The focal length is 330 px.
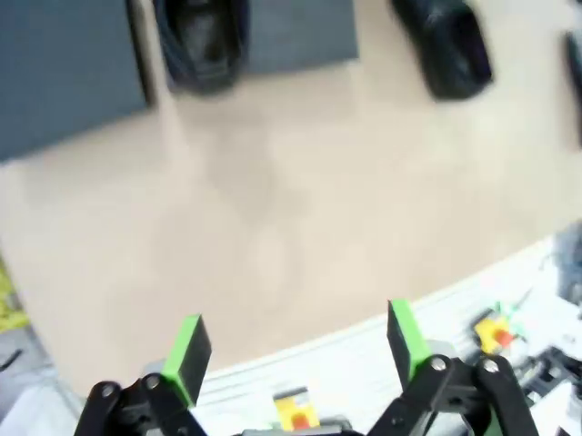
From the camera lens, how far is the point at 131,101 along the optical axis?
296mm

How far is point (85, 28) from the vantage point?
249mm

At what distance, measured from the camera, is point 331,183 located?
422mm

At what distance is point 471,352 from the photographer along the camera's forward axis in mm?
719

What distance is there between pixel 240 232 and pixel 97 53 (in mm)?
273

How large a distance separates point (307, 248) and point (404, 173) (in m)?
0.17

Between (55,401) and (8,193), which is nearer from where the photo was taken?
(8,193)

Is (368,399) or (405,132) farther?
(368,399)

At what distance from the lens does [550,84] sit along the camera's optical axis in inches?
18.16

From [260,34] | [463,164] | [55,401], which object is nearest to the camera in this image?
[260,34]

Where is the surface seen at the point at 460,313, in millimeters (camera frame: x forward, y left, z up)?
(682, -391, -210)

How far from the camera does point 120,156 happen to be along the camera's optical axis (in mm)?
364

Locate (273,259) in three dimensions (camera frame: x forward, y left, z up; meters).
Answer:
(0.427, 0.025, -0.047)

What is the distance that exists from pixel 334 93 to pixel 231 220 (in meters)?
0.21

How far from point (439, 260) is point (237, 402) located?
487mm

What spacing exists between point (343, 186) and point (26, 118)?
1.310 feet

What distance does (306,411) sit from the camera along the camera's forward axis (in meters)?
0.58

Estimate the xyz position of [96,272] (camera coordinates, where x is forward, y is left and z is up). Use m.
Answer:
(0.384, 0.260, -0.066)

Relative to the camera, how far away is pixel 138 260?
39.3 centimetres

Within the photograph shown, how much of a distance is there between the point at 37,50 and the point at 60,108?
0.250ft

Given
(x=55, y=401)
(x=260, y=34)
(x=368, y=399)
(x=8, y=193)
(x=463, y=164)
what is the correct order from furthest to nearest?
(x=55, y=401) → (x=368, y=399) → (x=463, y=164) → (x=8, y=193) → (x=260, y=34)

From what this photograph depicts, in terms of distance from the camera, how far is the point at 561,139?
19.36 inches

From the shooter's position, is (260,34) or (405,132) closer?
(260,34)
